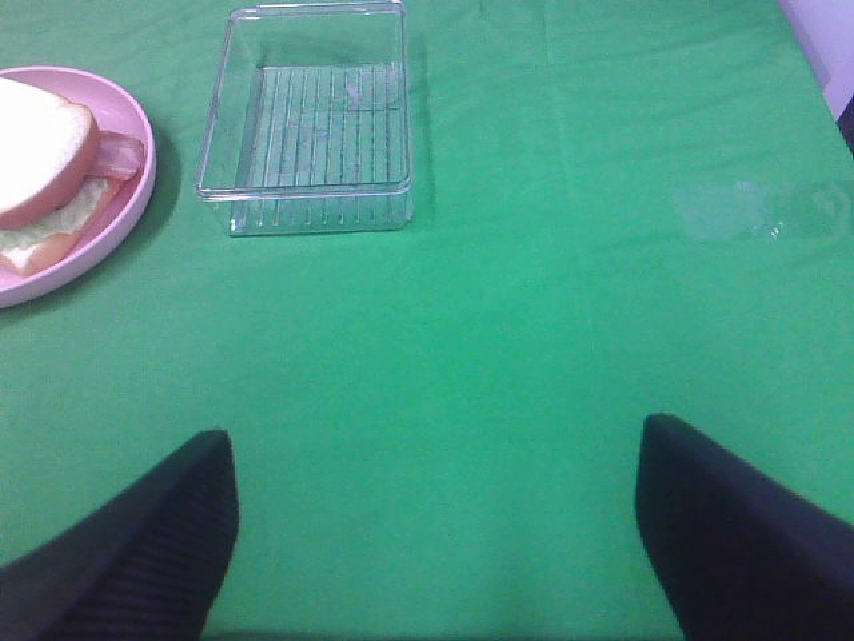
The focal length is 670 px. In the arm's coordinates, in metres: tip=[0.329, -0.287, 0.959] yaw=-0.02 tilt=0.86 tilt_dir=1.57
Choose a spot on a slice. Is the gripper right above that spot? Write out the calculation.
Slice: at (48, 134)
Going straight down, the gripper lands at: (430, 591)
Error right in the image ≈ -0.236 m
Error up in the image ≈ 0.263 m
Image right, in the arm's axes = (cos(yaw), sin(yaw)) = (cos(-0.02), sin(-0.02)) = (1.000, -0.020)
Image up, in the arm's axes = (-sin(yaw), cos(yaw)) = (0.020, 1.000)
Move = error right * image right + error up * image up = -0.236 * (1.000, -0.020) + 0.263 * (0.020, 1.000) = (-0.231, 0.268) m
New position = tip + move = (0.329, -0.287) + (-0.231, 0.268) = (0.098, -0.019) m
Length of the move = sqrt((-0.231)^2 + 0.268^2) = 0.354 m
Lined up (within 0.02 m)? 0.354 >= 0.02, so no
